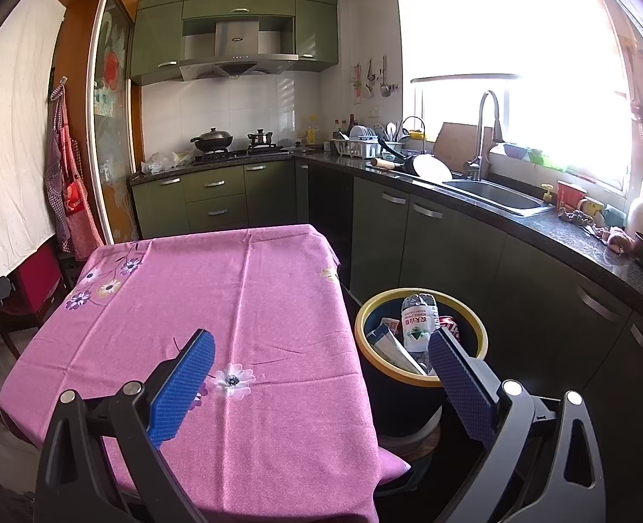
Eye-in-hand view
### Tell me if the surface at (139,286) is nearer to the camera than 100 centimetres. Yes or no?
Yes

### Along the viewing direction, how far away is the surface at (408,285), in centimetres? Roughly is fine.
101

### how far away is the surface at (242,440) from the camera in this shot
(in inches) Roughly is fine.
8

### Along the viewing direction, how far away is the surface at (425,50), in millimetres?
1190

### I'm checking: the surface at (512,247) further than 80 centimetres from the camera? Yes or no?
No

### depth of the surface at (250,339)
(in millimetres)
332

